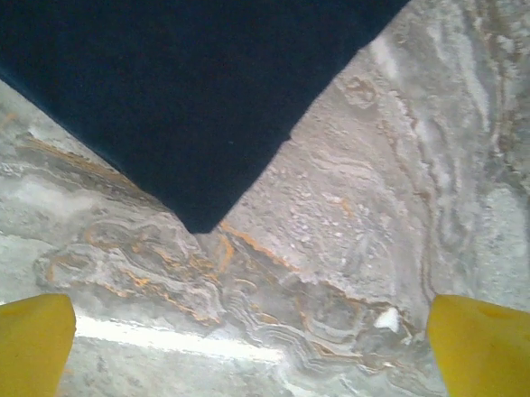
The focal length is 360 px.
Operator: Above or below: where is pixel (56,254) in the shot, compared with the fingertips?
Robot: above
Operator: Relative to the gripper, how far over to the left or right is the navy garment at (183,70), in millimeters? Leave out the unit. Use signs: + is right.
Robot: -29
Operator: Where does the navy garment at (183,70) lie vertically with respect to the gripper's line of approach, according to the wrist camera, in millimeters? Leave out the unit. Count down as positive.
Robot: -49
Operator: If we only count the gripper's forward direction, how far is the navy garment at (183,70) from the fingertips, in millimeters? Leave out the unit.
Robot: 91
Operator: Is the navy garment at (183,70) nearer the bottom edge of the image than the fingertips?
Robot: no
